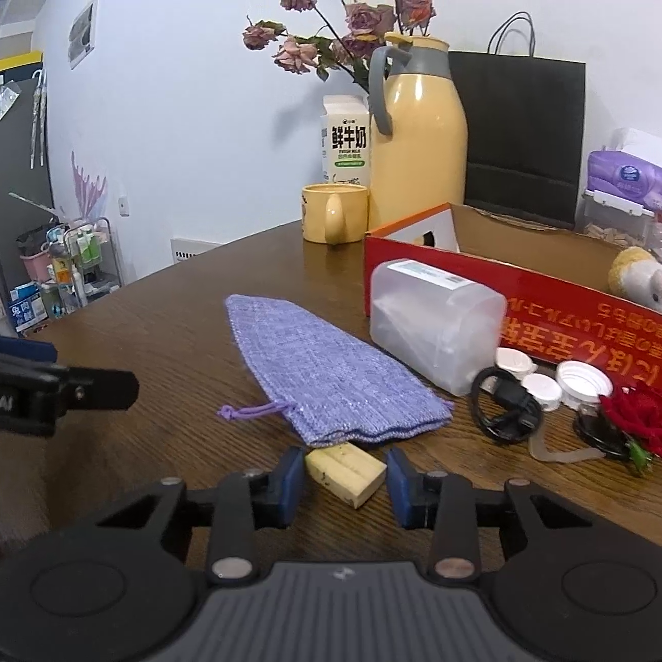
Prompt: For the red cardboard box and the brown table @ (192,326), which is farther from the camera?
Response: The brown table

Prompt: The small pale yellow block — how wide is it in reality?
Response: 1.3 in

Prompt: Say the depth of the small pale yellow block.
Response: 6.2 in

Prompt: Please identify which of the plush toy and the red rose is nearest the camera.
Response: The red rose

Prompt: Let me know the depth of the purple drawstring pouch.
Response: 8.7 in

